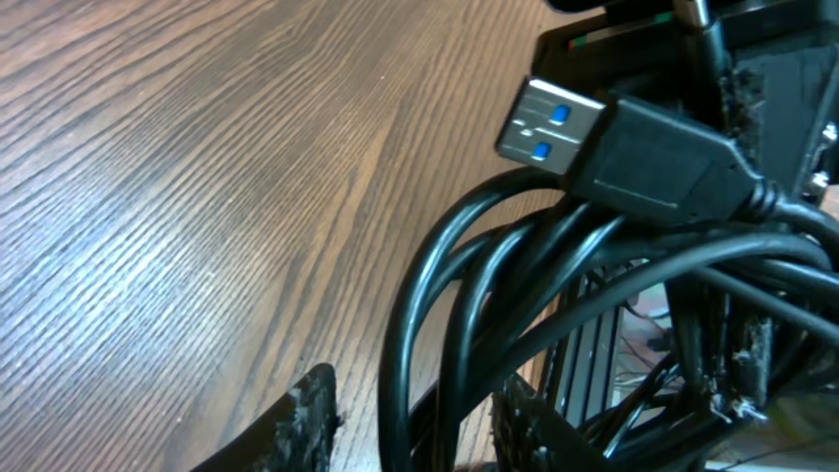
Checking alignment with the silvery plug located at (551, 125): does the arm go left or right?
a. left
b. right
b
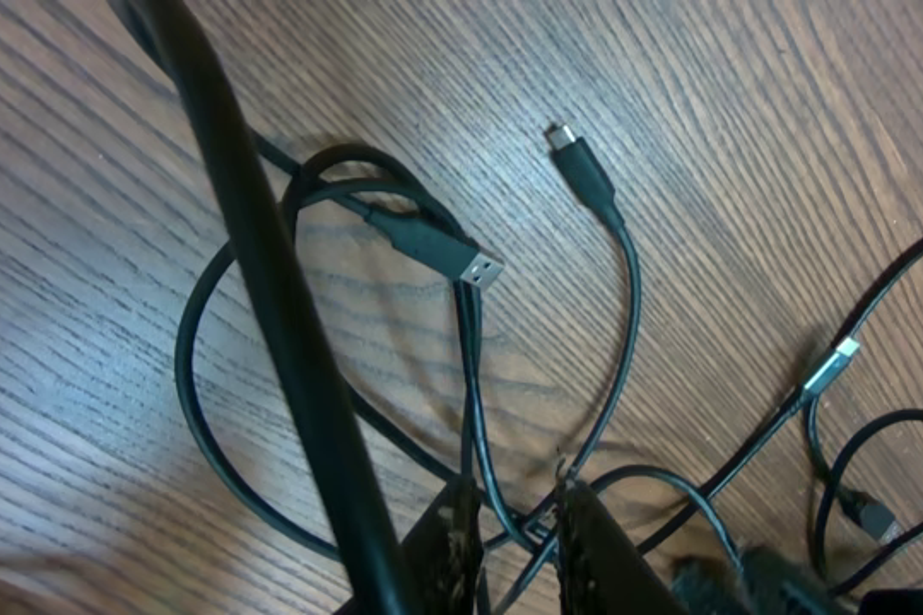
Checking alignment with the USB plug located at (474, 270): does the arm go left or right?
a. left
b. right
a
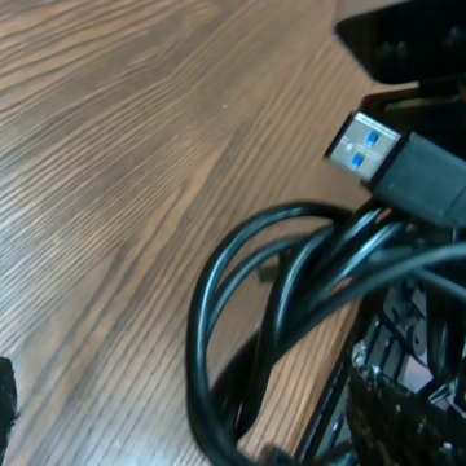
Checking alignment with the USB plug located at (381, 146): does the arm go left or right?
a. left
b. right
b
